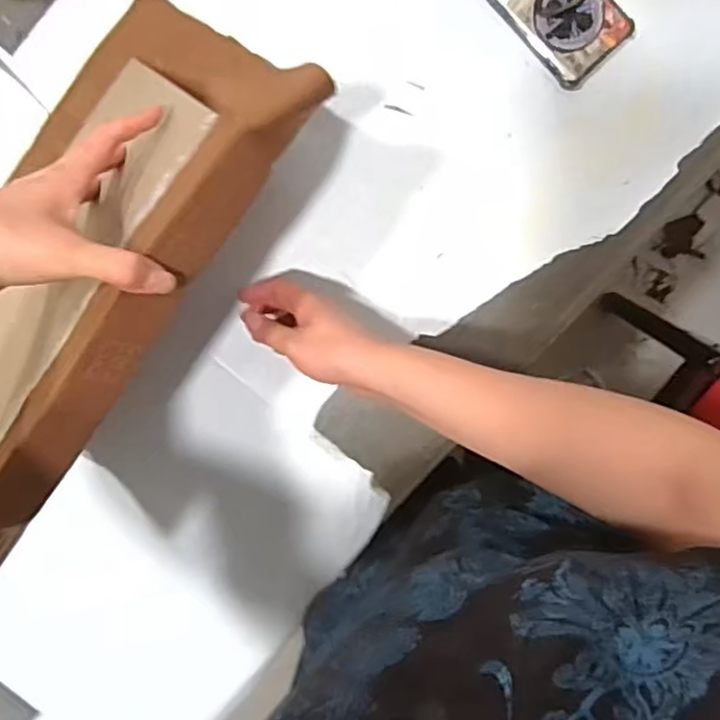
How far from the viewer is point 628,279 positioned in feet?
4.649

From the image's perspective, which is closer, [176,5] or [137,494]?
[176,5]

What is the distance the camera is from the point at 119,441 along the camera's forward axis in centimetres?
65.8

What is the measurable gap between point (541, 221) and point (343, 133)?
0.669 feet

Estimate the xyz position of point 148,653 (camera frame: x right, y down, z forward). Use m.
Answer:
(-0.221, 0.306, 0.717)

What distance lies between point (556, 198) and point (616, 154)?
0.070m

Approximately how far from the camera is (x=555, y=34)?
0.561 meters

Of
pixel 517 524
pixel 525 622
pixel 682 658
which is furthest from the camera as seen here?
pixel 517 524

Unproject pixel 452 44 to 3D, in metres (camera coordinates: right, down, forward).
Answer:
(0.086, -0.293, 0.576)

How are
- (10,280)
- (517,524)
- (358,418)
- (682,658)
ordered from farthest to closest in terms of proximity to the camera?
(358,418), (517,524), (10,280), (682,658)

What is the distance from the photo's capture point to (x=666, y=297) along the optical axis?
1423mm

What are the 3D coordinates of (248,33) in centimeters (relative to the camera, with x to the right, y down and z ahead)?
(-10.3, -30.5, 58.7)

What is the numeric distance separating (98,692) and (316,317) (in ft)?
1.627

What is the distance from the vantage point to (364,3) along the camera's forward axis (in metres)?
0.575

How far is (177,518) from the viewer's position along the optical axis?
0.683 meters

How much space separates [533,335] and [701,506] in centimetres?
29.4

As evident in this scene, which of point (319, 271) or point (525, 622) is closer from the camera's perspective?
point (525, 622)

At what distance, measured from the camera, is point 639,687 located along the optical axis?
219 millimetres

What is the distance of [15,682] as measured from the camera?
2.383 feet

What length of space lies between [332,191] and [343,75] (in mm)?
106

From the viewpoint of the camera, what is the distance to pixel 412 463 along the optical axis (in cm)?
65.7

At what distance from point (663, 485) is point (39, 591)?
63.3 cm

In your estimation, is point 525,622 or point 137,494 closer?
point 525,622
